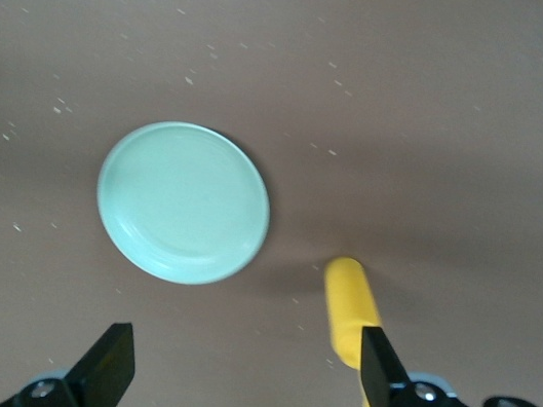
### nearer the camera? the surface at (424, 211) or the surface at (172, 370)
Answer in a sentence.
Of the surface at (424, 211) and the surface at (172, 370), the camera is closer to the surface at (424, 211).

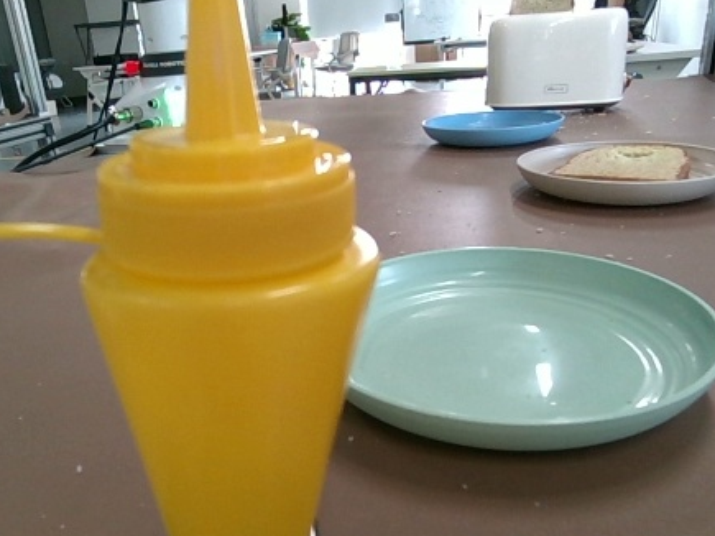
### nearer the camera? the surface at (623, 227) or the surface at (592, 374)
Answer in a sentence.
Of the surface at (623, 227) and the surface at (592, 374), the camera is closer to the surface at (592, 374).

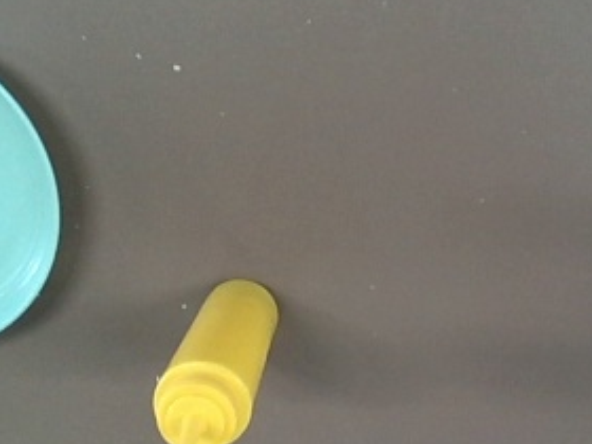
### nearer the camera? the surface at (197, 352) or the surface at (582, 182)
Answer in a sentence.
Of the surface at (197, 352) and the surface at (582, 182), the camera is closer to the surface at (197, 352).

